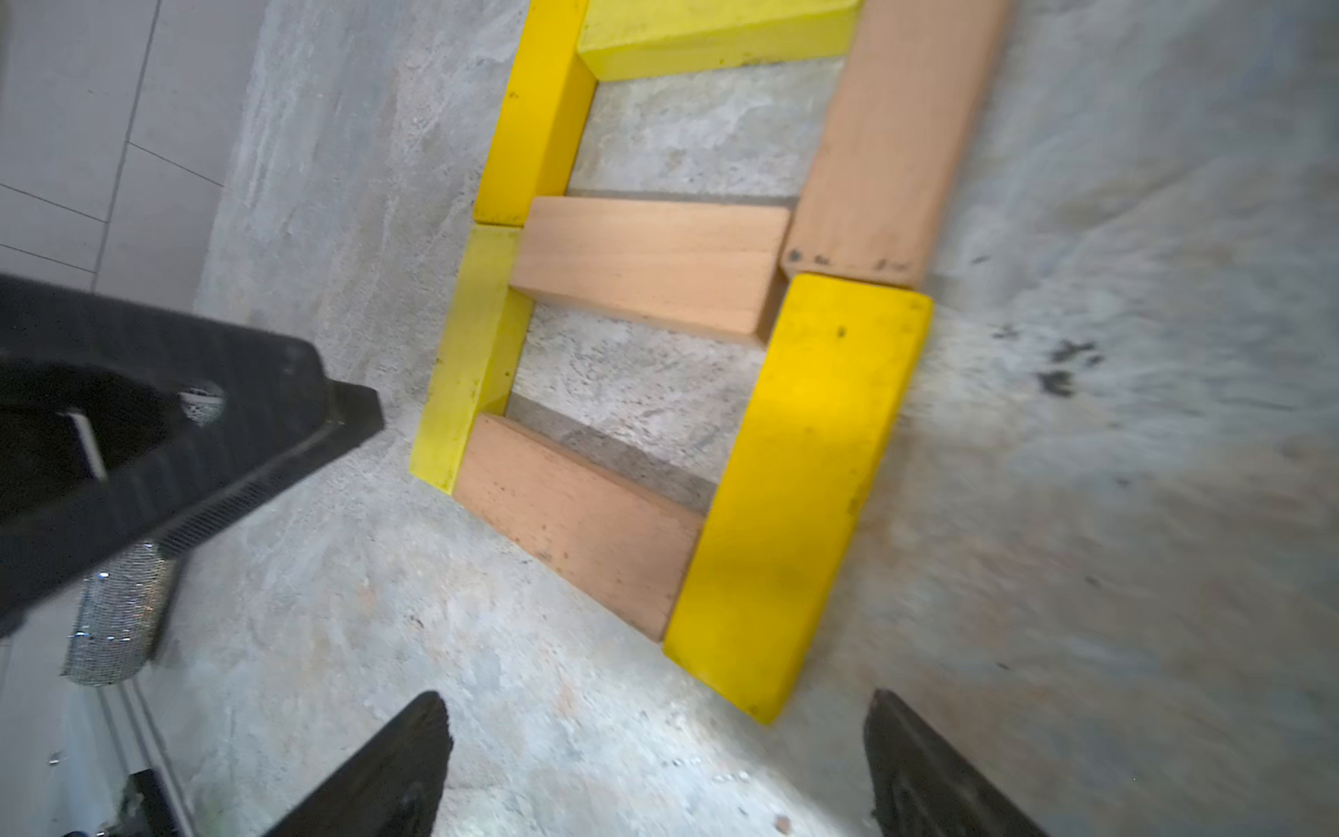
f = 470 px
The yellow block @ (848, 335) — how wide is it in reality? The yellow block @ (848, 335): about 0.030 metres.
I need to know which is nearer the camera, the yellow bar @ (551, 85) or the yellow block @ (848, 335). The yellow block sits closer.
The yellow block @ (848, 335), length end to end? My estimate is 0.092 metres.
